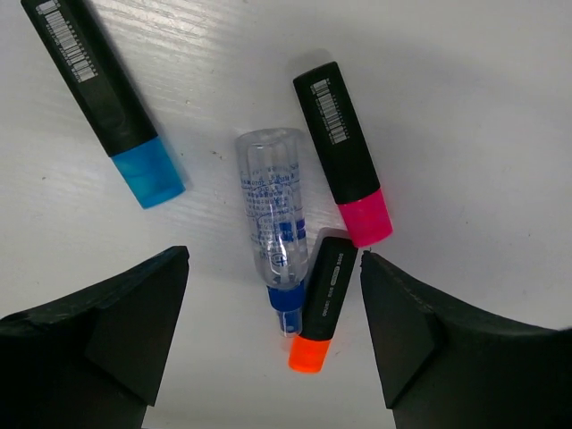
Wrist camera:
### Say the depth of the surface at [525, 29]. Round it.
18 centimeters from the camera.

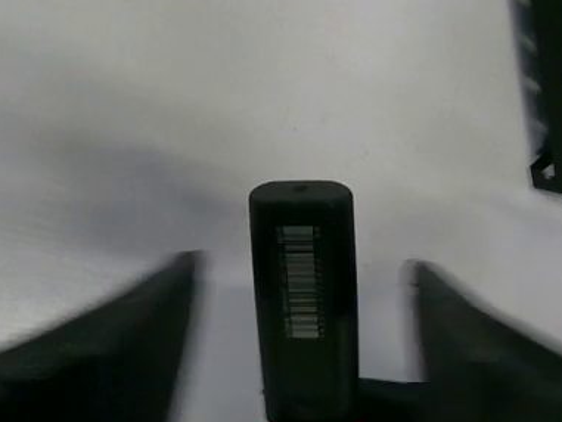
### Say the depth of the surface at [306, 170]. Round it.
30 centimeters from the camera.

